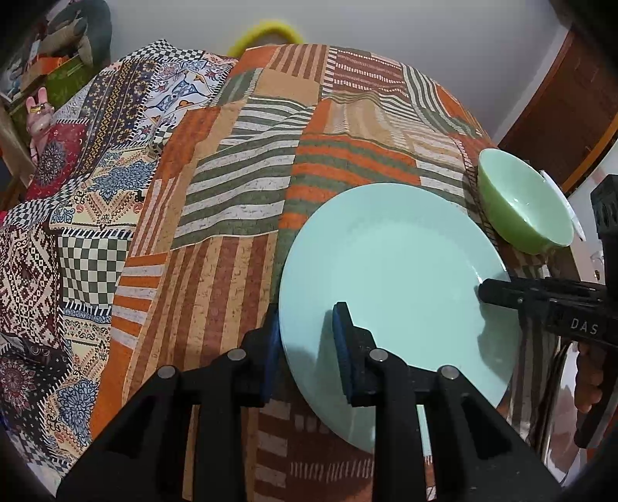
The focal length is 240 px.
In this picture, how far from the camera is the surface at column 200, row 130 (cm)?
28.4 cm.
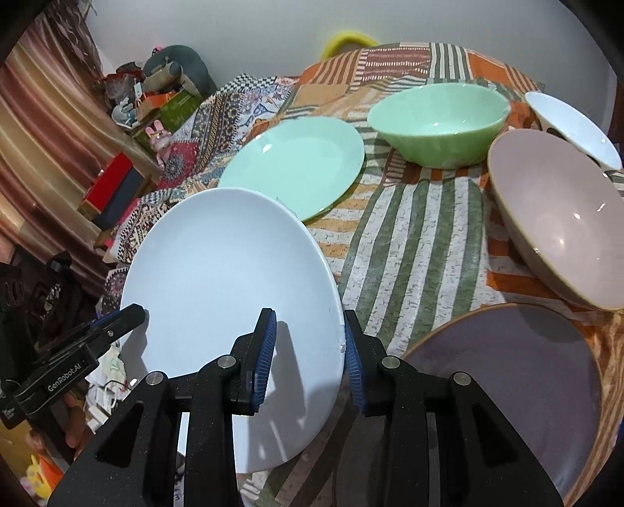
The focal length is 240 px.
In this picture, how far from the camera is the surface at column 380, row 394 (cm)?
6.5 cm.
